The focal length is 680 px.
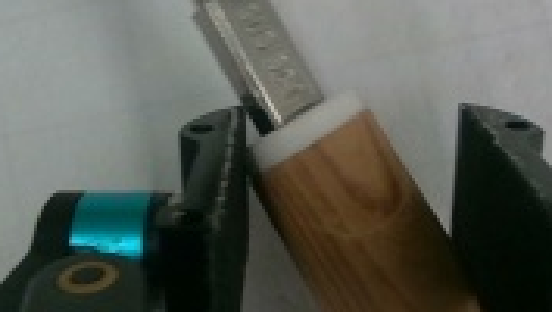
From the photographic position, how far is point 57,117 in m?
0.114

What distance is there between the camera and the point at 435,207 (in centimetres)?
11.4

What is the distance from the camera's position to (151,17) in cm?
11.5

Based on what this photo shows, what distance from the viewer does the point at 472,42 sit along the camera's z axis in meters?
0.116

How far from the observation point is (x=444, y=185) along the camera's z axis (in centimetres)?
11.4

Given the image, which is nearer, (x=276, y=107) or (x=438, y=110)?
(x=276, y=107)

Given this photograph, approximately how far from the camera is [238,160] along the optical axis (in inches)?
3.33

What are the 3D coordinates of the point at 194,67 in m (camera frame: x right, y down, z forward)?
(-0.014, -0.015, 0.115)

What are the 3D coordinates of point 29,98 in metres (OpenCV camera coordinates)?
(-0.041, -0.010, 0.114)

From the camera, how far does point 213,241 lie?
66 mm

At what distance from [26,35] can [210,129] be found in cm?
4.6

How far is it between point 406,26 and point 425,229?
0.044 metres

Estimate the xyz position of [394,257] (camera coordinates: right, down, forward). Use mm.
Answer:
(15, 13, 84)

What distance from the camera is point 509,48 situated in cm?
11.6

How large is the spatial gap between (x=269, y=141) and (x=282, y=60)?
14 mm

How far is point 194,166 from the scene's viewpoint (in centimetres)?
7.8

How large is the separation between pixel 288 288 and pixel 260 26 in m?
0.044

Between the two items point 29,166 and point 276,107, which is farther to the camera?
point 29,166

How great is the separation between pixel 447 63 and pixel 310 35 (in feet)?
0.079

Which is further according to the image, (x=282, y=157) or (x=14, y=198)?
(x=14, y=198)

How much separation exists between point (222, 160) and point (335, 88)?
1.66 inches
